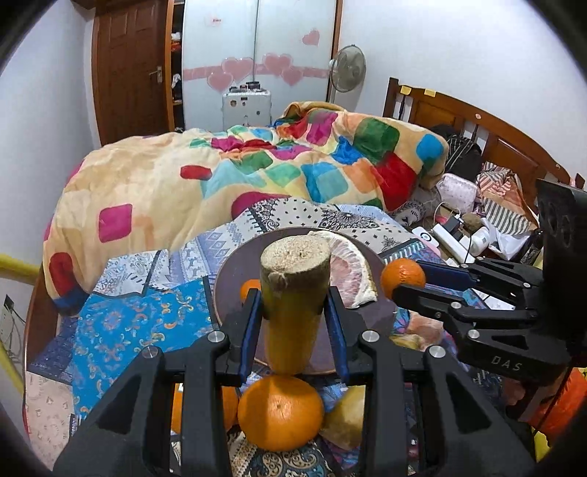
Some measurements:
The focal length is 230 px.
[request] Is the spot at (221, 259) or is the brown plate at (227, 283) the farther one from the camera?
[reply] The spot at (221, 259)
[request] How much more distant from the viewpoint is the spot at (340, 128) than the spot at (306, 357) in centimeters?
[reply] 59.0 cm
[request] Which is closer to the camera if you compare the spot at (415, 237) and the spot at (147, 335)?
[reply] The spot at (147, 335)
